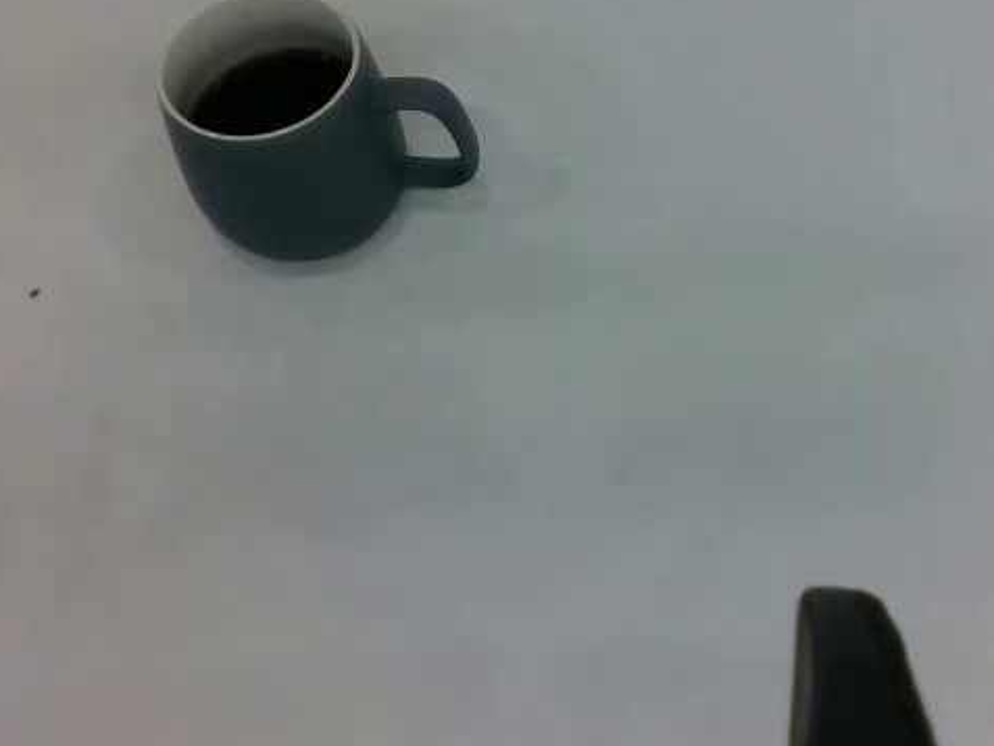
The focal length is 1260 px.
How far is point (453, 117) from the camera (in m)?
0.562
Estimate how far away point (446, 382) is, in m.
0.535
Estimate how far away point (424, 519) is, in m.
0.505
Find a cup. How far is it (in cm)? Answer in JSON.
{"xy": [286, 155], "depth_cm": 50.3}
